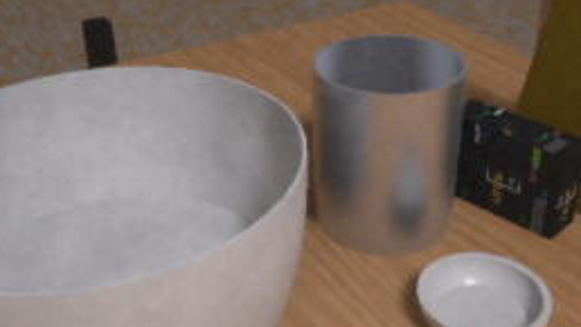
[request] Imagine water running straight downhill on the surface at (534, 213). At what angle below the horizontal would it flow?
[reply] 90°
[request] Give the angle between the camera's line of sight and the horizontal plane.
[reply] 31°
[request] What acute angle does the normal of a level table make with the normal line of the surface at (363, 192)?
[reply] 89°
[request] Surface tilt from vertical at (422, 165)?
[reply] 1°
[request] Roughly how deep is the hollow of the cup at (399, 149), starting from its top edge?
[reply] 0.10 metres
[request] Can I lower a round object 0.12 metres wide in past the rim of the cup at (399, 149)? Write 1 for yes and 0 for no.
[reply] 0
